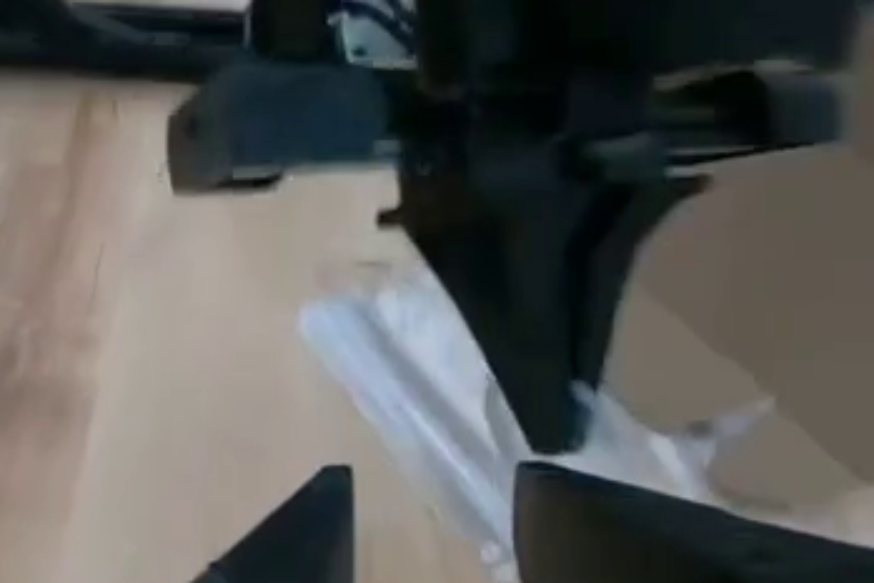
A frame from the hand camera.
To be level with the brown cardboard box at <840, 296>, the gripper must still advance 8.8 inches.
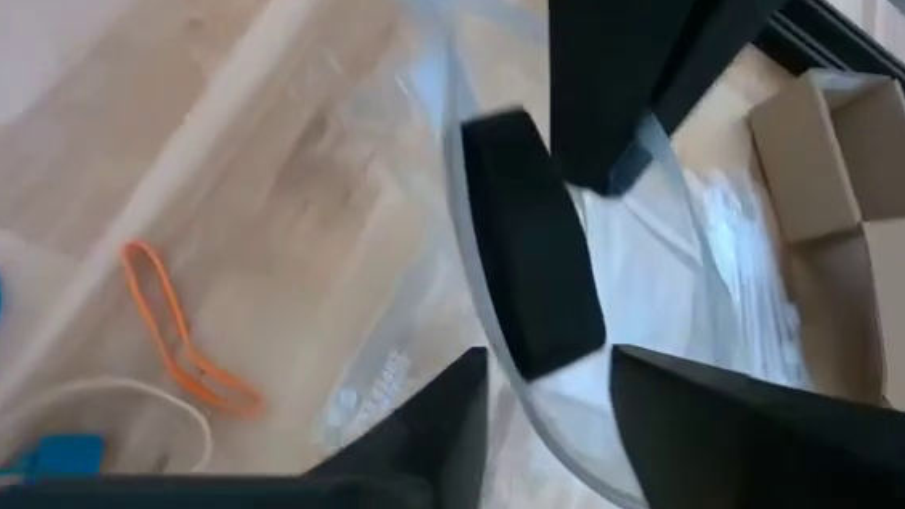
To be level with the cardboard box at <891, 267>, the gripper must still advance 8.4 inches.
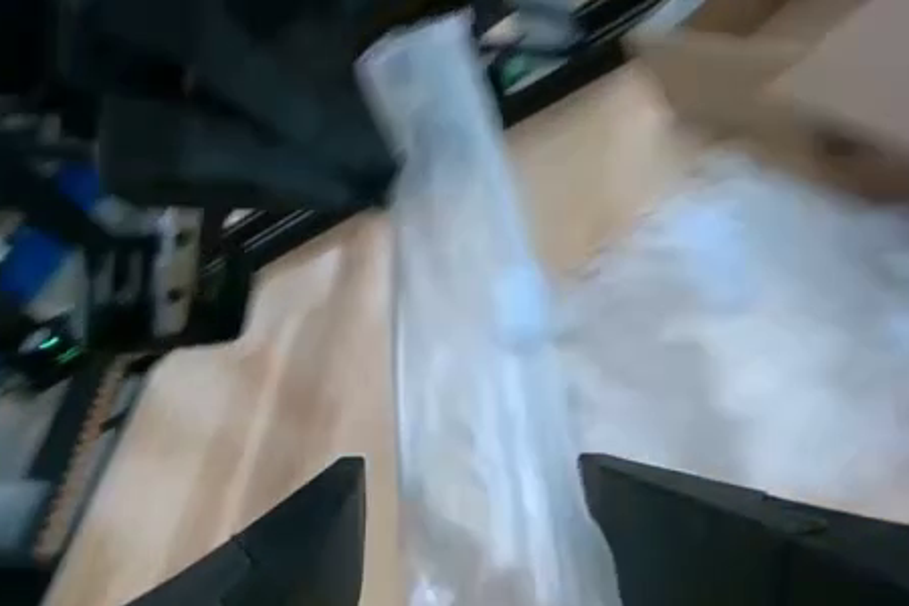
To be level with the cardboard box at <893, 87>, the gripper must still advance 5.0 inches.
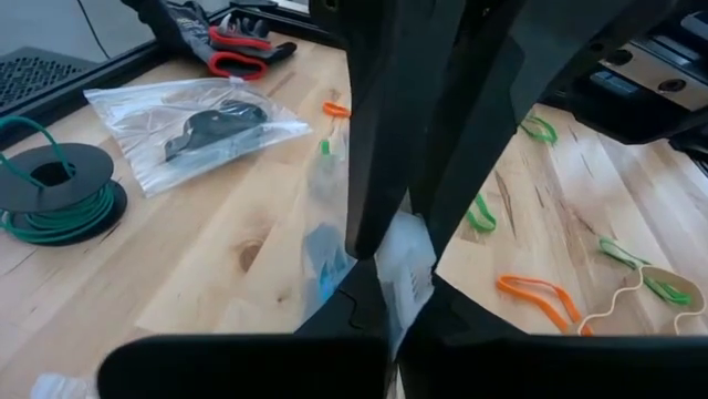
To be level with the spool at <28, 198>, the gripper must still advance 4.2 inches.
